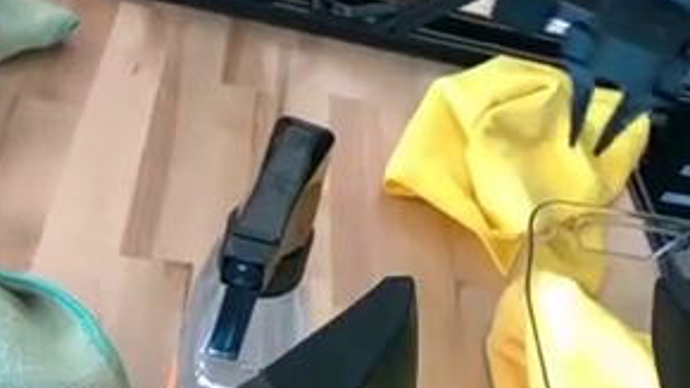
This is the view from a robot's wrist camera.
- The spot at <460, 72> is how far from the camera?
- Depth: 27.6 inches.
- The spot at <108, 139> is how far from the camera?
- Depth: 22.1 inches.
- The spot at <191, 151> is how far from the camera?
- Depth: 22.5 inches.
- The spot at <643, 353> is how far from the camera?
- Depth: 16.5 inches.
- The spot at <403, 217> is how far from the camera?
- Depth: 22.7 inches.
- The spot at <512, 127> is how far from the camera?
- Depth: 25.3 inches.
